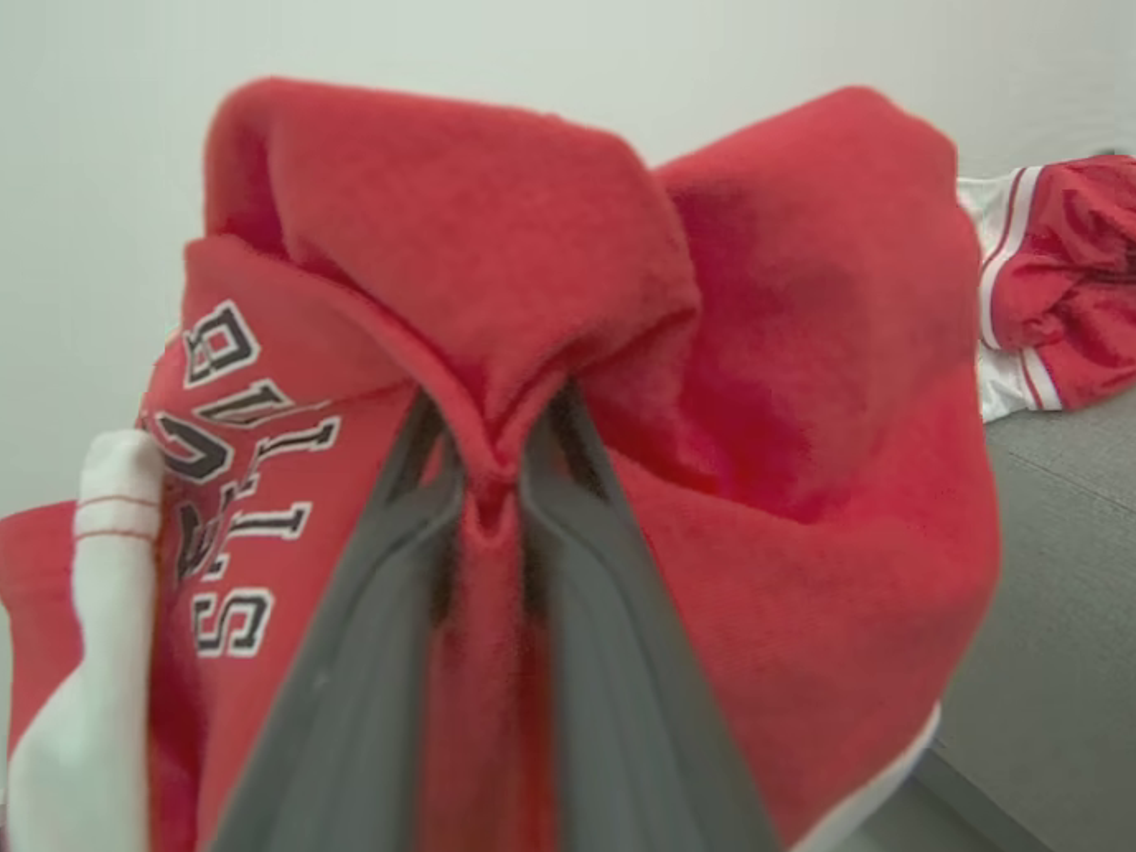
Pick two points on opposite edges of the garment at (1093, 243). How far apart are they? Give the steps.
Actual span: about 14.5 cm
Edges: (1082, 160), (1114, 393)
Span in the image = sqrt((1114 - 1082)^2 + (393 - 160)^2) = 235 px
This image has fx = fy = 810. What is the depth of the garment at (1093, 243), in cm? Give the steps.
Distance = focal length * actual span / span in the image = 810 * 14.5 / 235 = 50.0 cm
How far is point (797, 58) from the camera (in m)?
0.78
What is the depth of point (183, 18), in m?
0.50
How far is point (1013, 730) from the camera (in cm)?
47.1
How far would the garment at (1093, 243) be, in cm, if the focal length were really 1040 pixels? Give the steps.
Distance = focal length * actual span / span in the image = 1040 * 14.5 / 235 = 64.2 cm
